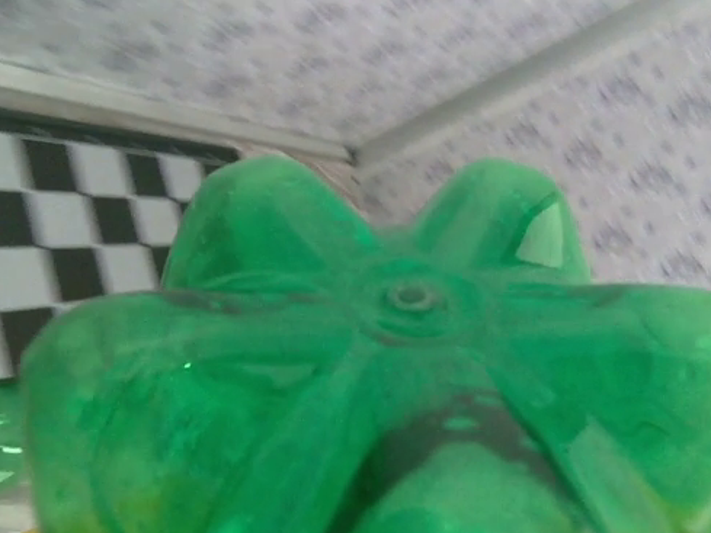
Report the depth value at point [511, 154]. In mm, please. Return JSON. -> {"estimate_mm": 778}
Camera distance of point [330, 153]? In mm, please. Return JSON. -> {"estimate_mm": 822}
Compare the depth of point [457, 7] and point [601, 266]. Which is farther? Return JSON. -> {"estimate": "point [601, 266]"}
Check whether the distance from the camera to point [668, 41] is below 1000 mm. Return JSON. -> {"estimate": true}
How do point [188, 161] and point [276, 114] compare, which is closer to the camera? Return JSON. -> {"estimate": "point [188, 161]"}
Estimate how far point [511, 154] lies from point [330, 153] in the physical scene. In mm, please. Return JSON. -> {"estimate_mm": 251}
